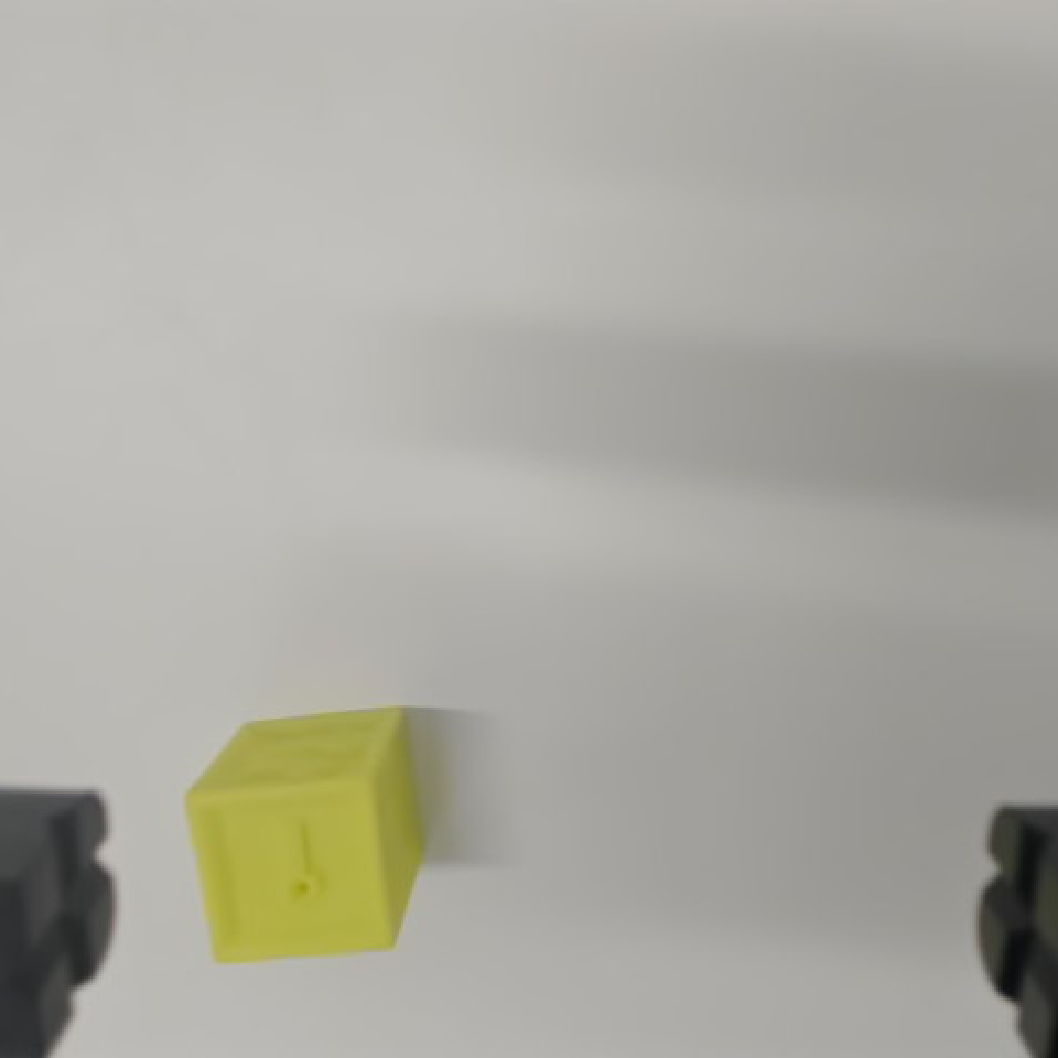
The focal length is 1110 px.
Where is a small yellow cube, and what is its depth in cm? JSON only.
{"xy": [303, 814], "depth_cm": 32.1}
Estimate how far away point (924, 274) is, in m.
0.335
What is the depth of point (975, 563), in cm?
35.3
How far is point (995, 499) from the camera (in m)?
0.349
